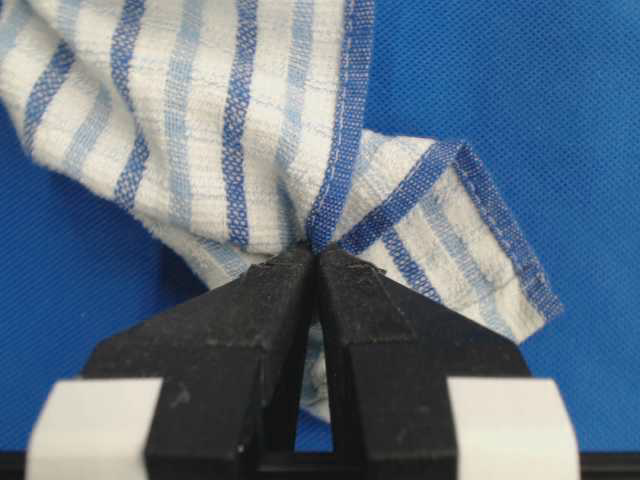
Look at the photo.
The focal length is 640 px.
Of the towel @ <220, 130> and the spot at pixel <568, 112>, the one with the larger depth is the spot at pixel <568, 112>.
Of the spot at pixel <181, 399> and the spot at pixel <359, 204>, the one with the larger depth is the spot at pixel <359, 204>.
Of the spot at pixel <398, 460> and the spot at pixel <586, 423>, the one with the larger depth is the spot at pixel <586, 423>.
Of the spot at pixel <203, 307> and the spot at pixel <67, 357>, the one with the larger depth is the spot at pixel <67, 357>.
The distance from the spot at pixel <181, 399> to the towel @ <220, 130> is 7.8 cm.
